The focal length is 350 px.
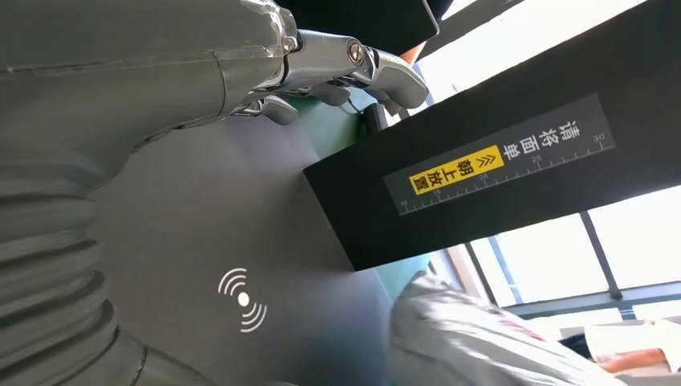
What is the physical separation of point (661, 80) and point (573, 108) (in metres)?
0.057

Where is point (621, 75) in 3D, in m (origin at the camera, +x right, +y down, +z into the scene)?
(0.222, -0.095, 0.271)

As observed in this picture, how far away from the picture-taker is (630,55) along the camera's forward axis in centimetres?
26.6

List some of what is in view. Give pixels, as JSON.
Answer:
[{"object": "dark plate", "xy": [209, 233]}]

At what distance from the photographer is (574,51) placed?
0.280 m

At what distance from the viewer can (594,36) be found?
0.893 ft

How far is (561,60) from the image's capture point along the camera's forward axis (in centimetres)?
28.5

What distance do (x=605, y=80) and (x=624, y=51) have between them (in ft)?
0.074

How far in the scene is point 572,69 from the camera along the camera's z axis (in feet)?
0.929

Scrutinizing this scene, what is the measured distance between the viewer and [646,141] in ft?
0.905

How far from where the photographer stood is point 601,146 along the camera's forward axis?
290 millimetres

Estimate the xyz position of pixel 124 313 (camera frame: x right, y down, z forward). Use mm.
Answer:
(-136, 73, 213)

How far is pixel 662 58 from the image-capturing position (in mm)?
259
